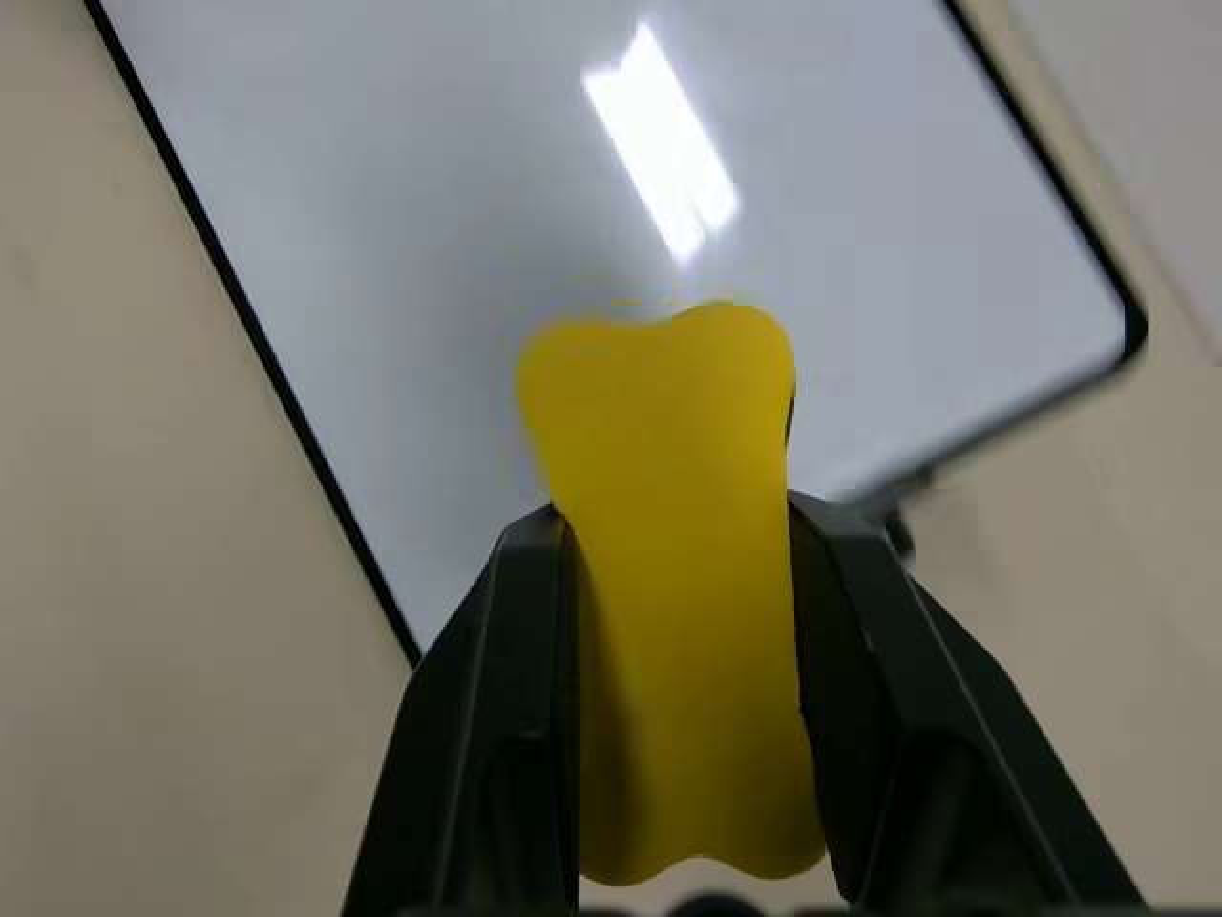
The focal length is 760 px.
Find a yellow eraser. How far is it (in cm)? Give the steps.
Position in the image: (678, 556)
Endpoints: (652, 322), (685, 858)
Apparent size = √((685 - 652)² + (858 - 322)²) = 537 px
Physical size ≈ 6.0 cm
Distance from the camera = focal length · physical size / apparent size = 760 · 6.0 / 537 = 8.5 cm
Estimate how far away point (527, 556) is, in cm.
7.8
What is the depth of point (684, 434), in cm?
8.8
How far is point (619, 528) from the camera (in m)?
0.086
